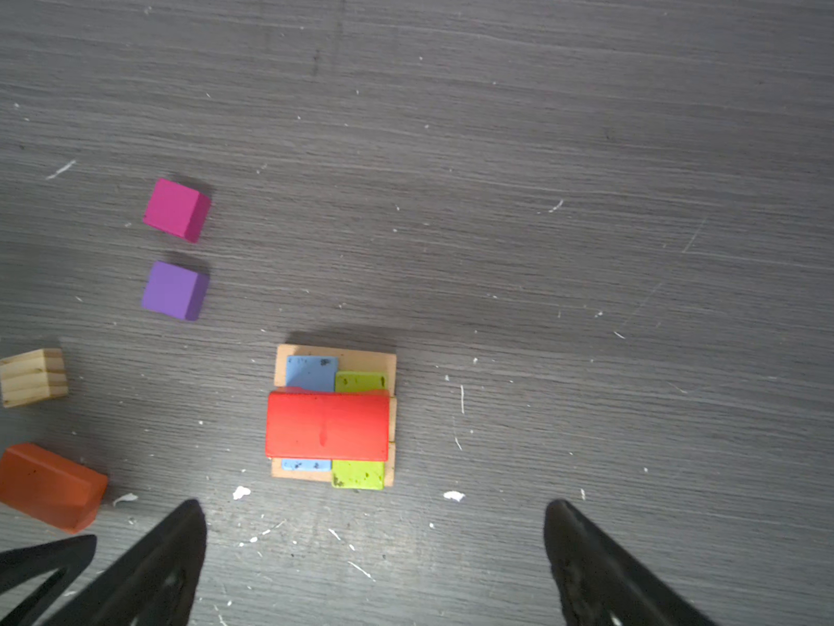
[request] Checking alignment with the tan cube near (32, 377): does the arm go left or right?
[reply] left
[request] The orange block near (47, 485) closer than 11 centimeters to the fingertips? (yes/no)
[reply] no
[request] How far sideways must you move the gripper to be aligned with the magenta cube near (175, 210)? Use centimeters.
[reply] left 13 centimeters
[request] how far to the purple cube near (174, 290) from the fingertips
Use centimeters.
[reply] ~19 centimeters
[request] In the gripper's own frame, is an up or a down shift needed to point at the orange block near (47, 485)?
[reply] down
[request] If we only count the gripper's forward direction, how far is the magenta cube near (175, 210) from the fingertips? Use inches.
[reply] ~7 inches
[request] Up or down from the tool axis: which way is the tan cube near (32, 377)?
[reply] down
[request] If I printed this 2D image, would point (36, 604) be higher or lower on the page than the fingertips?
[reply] lower
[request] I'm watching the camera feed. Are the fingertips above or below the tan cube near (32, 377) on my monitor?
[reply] below
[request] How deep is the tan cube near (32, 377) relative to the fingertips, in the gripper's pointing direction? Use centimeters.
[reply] ~12 centimeters
